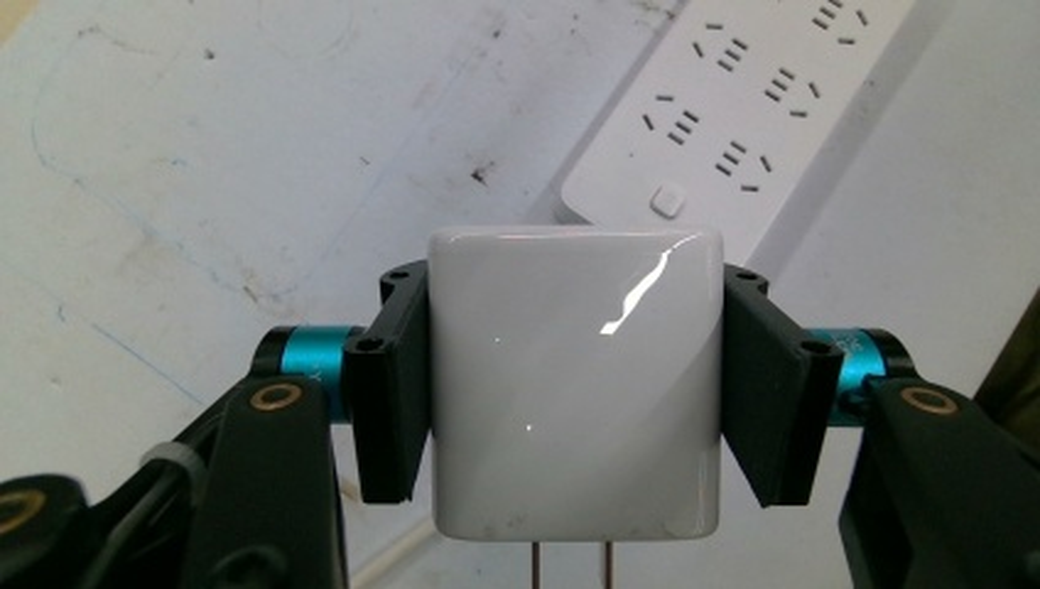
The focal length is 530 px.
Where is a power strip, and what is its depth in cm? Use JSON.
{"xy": [749, 116], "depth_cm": 23.9}
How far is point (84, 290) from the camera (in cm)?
26.4
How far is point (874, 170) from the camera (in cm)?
26.5
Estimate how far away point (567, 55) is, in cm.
27.3
